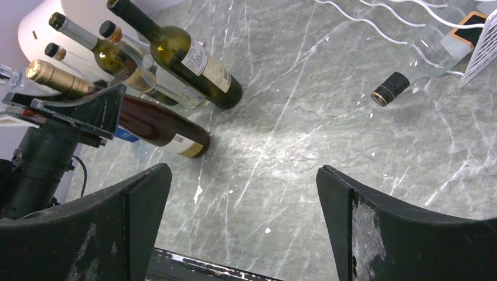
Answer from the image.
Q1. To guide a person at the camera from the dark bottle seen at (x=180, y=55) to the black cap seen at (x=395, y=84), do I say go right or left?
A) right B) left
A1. A

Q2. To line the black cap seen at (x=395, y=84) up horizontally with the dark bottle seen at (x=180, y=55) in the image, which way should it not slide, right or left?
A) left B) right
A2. B

